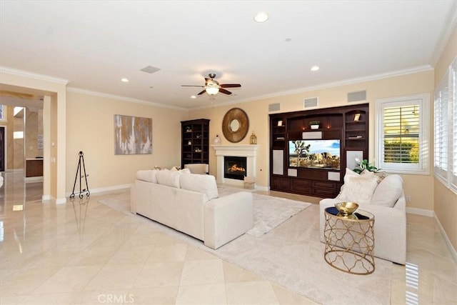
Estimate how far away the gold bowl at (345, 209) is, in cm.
242.2
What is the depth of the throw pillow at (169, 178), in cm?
354.3
